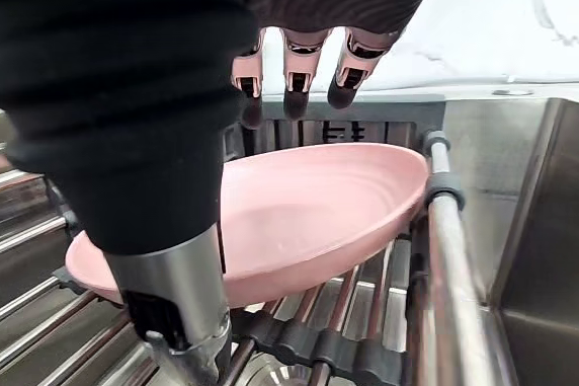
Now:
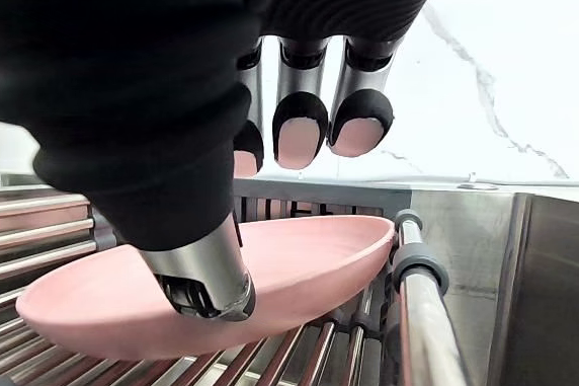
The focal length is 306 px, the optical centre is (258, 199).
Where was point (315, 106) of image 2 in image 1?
moved
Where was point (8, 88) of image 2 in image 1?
on the gripper
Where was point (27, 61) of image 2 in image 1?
on the gripper
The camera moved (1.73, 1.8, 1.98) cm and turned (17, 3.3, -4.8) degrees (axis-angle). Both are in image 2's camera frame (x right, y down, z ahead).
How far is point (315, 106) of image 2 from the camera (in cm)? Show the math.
In image 1: it moved, so can't triangulate
Depth ≈ 11.7 cm
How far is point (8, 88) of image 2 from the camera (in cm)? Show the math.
In image 1: it moves with the camera, so can't triangulate
Depth ≈ 4.2 cm
